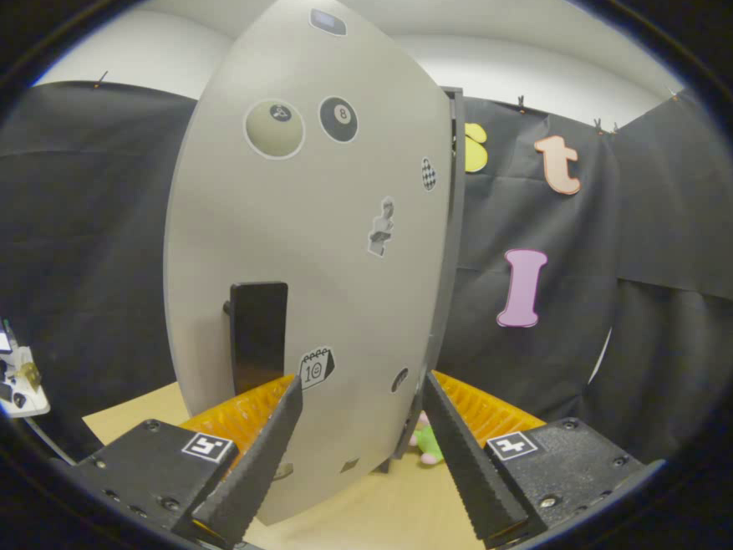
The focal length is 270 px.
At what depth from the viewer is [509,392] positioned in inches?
35.69

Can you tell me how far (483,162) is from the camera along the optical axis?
0.877 meters

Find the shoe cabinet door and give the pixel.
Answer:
[314,244]

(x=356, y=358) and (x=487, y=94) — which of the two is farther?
(x=487, y=94)

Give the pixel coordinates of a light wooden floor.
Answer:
(389, 511)

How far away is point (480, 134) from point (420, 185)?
825 millimetres

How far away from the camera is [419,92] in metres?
0.301

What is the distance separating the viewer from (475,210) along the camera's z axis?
2.952 feet

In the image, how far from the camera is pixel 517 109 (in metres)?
0.810

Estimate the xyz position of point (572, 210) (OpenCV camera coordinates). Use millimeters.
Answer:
(779, -283, 794)

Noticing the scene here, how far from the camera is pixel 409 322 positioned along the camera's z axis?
0.365 m

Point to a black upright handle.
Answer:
(257, 332)

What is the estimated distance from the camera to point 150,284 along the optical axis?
92.2cm

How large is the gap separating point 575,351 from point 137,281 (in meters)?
1.844

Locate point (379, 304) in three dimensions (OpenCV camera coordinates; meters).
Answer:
(0.014, 0.037, 0.299)

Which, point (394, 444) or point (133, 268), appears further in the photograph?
point (133, 268)

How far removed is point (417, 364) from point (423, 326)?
77 millimetres

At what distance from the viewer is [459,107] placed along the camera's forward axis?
37.9cm

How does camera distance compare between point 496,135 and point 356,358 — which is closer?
point 356,358

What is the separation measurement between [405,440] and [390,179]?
1.782 feet
